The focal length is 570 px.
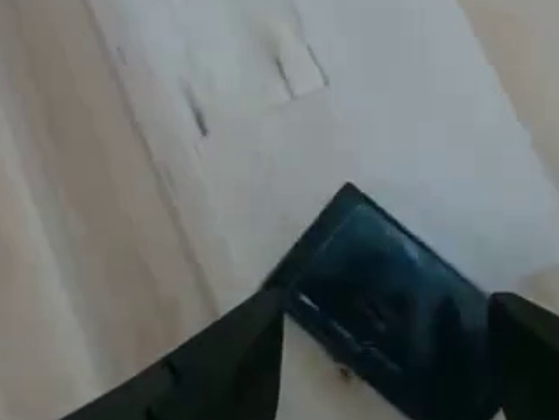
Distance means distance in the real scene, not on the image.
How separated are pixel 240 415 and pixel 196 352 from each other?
0.010m

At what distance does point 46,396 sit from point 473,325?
110 mm

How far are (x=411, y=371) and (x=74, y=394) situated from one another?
0.287 ft

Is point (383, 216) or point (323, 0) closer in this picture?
point (383, 216)

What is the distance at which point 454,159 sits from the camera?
0.503 feet

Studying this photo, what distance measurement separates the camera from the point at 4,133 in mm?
170

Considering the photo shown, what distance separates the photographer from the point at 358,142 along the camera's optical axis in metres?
0.157

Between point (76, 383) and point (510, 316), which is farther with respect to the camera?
point (76, 383)

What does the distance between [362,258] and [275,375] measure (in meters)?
0.046

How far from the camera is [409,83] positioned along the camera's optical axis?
0.159 meters

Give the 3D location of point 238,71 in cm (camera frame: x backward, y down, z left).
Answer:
(-16.5, -3.9, 1.1)

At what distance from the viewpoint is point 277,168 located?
0.159 m

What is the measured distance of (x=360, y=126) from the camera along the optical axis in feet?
0.519

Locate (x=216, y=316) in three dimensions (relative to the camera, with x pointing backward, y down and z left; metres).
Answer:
(-0.153, 0.028, 0.016)

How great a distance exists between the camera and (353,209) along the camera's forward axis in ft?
0.457

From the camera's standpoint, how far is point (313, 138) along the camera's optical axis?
0.522 ft

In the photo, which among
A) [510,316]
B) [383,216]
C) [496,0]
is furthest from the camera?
[496,0]
